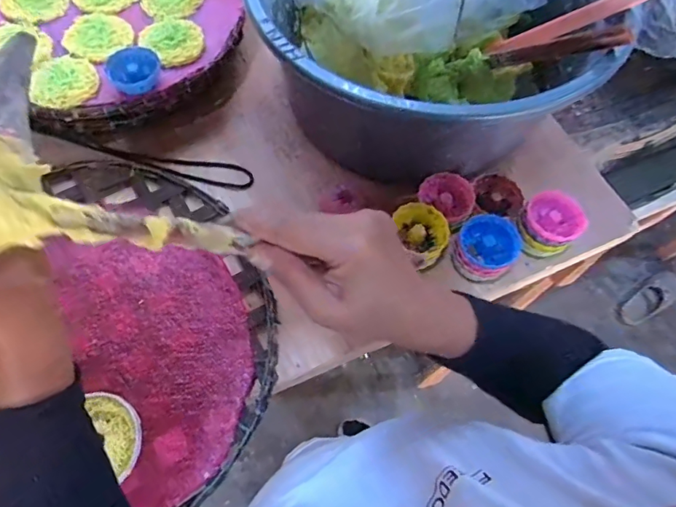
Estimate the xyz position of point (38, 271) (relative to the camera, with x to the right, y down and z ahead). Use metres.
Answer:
(-0.152, 0.009, 0.237)

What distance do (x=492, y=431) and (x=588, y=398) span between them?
0.253ft

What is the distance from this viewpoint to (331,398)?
1356mm

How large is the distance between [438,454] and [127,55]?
1.706 feet

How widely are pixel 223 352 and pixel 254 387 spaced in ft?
0.155

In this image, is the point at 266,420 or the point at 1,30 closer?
the point at 1,30

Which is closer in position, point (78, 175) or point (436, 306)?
point (436, 306)

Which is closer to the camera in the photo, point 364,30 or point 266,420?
point 364,30

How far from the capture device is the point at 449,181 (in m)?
0.566

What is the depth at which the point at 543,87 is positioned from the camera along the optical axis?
64.4 cm

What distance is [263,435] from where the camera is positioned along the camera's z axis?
132.5 centimetres

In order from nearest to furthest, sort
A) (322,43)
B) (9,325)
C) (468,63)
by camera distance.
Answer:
(9,325)
(468,63)
(322,43)

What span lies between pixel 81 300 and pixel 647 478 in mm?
495

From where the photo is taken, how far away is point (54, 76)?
20.96 inches

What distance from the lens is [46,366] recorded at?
25.2cm

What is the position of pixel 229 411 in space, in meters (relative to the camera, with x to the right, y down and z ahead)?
(-0.103, 0.151, 0.452)

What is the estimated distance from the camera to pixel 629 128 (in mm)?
937

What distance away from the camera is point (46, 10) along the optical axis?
0.586 metres

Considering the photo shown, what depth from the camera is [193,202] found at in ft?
1.811

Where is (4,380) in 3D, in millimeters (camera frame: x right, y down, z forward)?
(-172, 65, 239)

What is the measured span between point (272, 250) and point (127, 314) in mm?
294

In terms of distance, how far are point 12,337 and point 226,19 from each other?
50.8 cm

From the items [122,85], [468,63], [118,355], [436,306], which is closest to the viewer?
[436,306]
